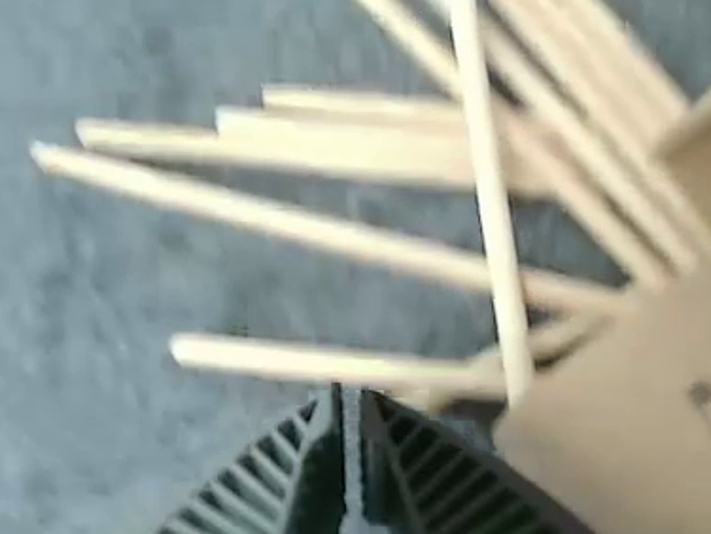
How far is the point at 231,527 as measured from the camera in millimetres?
99

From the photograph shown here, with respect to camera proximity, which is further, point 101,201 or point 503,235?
point 101,201

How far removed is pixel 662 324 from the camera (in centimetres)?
12.3

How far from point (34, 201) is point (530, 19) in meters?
0.118

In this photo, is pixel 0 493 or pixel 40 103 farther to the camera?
pixel 40 103

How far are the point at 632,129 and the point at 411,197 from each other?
48 mm

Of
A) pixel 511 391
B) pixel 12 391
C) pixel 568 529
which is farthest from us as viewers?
pixel 12 391

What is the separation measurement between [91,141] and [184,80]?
0.082ft

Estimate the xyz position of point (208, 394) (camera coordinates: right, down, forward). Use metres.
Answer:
(-0.030, 0.026, 0.178)

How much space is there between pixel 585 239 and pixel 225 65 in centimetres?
9.1

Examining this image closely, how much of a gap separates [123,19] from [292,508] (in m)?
0.144

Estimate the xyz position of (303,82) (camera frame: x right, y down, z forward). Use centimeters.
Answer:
(-1.2, -4.2, 19.6)

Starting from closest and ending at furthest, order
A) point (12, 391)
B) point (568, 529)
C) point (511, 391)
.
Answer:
point (568, 529)
point (511, 391)
point (12, 391)

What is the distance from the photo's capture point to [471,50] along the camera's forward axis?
186mm

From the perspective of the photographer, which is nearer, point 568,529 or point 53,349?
point 568,529

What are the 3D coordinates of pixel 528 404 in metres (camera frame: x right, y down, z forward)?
(0.025, 0.020, 0.123)

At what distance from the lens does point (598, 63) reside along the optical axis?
0.589ft

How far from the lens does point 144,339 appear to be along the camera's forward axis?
0.184 m

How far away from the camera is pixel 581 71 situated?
7.12 inches

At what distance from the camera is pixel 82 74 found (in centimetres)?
20.4

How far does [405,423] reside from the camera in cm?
12.1

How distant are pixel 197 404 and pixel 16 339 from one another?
0.141ft

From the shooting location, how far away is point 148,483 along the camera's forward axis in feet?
0.572
